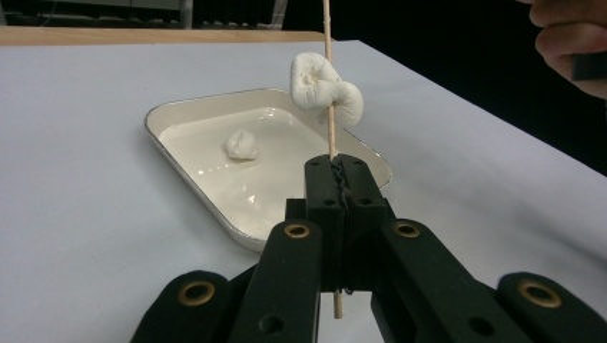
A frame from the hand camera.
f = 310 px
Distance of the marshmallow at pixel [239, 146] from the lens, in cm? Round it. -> 23
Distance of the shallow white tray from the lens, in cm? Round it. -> 21
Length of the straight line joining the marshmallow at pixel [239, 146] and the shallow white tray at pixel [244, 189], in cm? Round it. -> 4
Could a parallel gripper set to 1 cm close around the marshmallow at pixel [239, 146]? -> No
